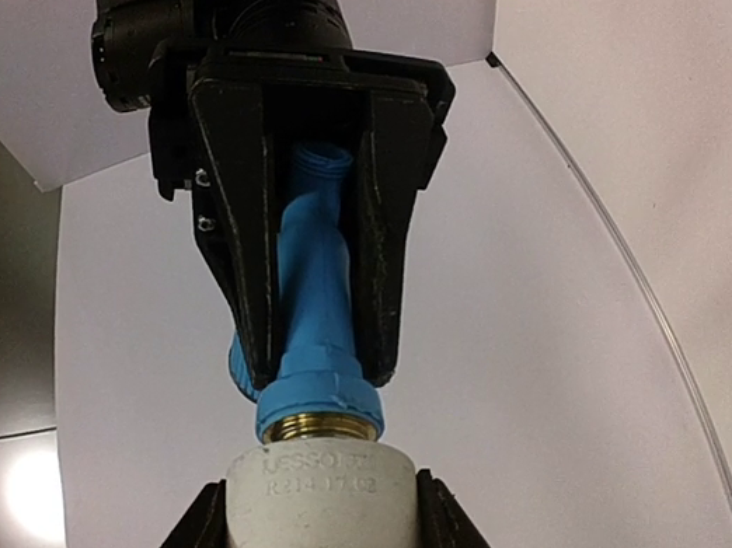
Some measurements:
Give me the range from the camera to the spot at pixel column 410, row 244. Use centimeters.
About 71.0 centimeters.
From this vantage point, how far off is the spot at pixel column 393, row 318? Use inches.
The depth is 4.7 inches.
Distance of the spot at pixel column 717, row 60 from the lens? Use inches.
Depth: 13.4 inches.
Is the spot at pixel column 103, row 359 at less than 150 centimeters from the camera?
Yes.
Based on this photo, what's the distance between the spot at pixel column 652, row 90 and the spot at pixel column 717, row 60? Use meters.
I get 0.111 meters.
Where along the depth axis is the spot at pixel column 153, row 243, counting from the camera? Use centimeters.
Roughly 73.8 centimeters.
